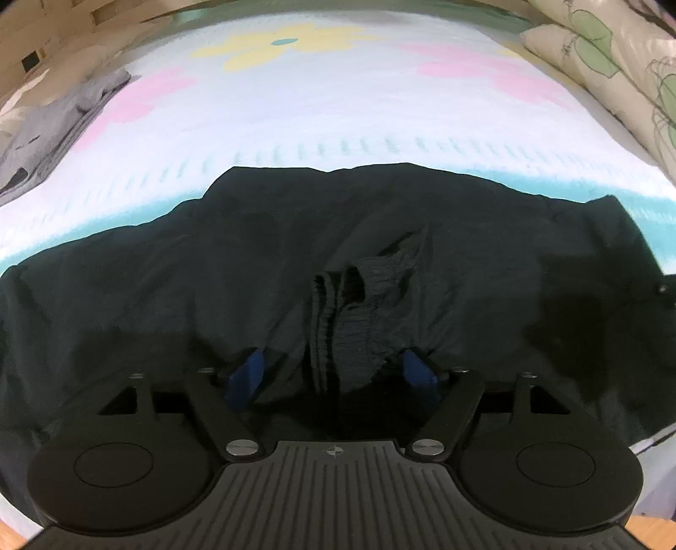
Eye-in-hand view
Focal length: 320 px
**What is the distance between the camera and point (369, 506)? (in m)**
Approximately 0.046 m.

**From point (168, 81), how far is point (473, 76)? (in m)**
I'd say 0.492 m.

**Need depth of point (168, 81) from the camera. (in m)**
Around 0.393 m.

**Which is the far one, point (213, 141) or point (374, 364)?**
It's point (213, 141).

